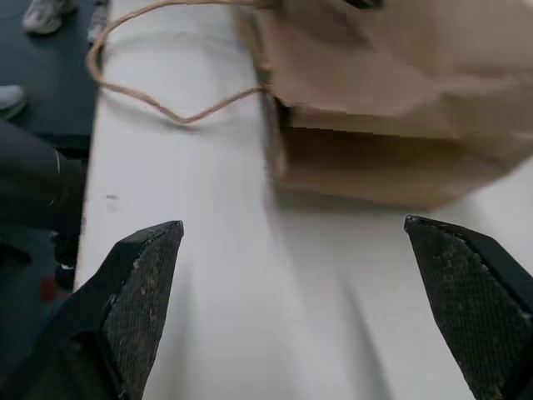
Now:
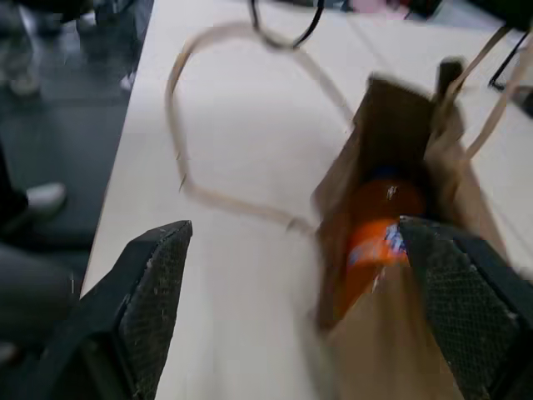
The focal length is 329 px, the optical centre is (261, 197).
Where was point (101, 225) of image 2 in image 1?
[103, 52]
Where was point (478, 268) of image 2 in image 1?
on the gripper
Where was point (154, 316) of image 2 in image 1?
on the gripper
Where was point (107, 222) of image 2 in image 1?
[111, 49]
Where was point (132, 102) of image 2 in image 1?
out of view
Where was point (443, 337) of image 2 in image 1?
on the gripper
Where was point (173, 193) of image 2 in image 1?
[187, 26]
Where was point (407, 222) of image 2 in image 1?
on the gripper
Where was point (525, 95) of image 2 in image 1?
out of view
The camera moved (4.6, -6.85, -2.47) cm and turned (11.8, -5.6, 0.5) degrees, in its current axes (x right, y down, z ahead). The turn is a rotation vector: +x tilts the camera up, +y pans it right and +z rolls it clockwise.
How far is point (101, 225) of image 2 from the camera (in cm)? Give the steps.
In image 1: (103, 52)
Lens distortion: small
Corrected for the turn = (103, 52) rotated by (-11.8, 5.6, -0.5) degrees = (149, 132)
Disparity in y = 132 - 225 = -93 px
Pixels from centre = 132 - 197 = -65 px
Depth = (focal length × move down - pixels from centre × move ahead) / disparity = (329 × (-6.85) - (-65) × (-2.47)) / (-93) = (-2253.65 - 160.55) / (-93) = -2414.2 / (-93) = 26.0 cm
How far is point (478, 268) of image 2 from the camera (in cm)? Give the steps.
In image 1: it moves with the camera, so can't triangulate
Estimated depth ≈ 6.9 cm
